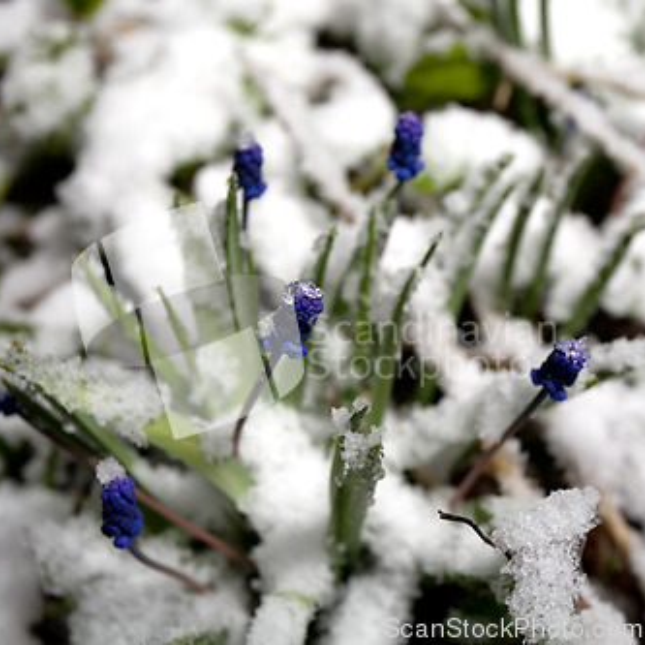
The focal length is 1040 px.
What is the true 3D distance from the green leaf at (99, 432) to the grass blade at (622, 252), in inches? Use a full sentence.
As the crow flies, the green leaf at (99, 432) to the grass blade at (622, 252) is 8.6 inches.

